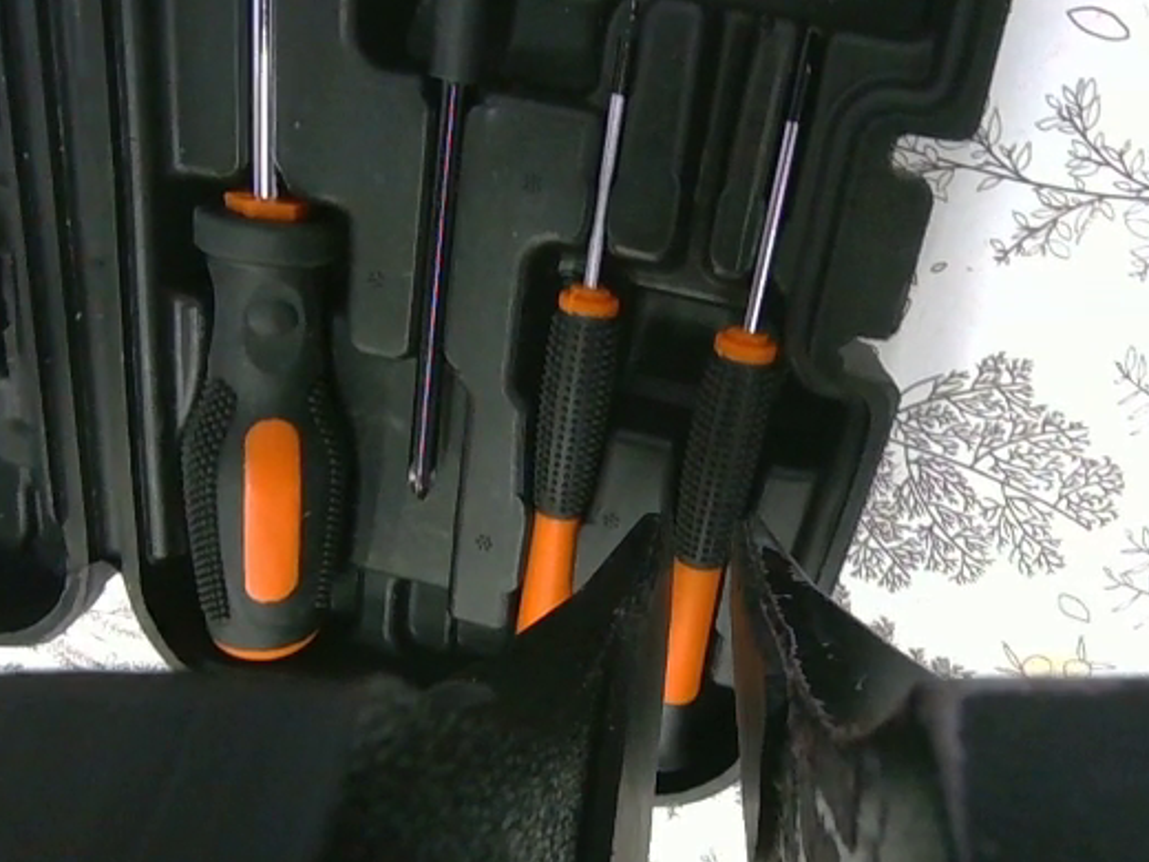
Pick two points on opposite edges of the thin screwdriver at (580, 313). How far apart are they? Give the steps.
Actual size ~ 1.1 cm
Opposite edges: (558, 311), (617, 319)
Size in pixels = sqrt((617 - 558)**2 + (319 - 311)**2) = 60 px
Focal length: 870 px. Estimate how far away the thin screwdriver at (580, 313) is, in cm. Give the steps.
Depth = focal length * actual size / size in pixels = 870 * 1.1 / 60 = 16.0 cm
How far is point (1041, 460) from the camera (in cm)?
18.3
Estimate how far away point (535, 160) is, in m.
0.152
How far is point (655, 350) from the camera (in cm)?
16.9
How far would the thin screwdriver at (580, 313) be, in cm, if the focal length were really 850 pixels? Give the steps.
Depth = focal length * actual size / size in pixels = 850 * 1.1 / 60 = 15.6 cm
